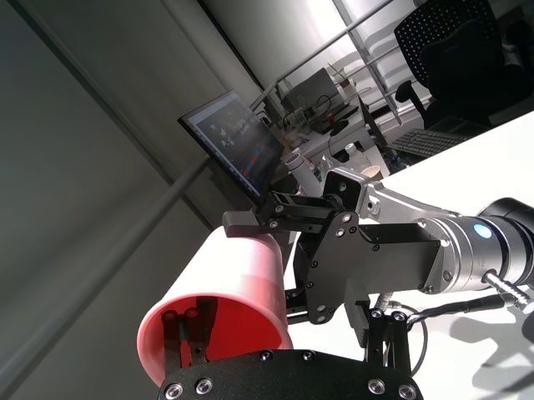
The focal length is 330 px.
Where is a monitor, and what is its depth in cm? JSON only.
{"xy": [237, 150], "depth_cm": 117.7}
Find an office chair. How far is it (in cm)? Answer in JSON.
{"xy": [455, 59], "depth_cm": 167.0}
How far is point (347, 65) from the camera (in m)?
2.795
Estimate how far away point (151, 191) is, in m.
1.297
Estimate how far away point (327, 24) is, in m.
2.647
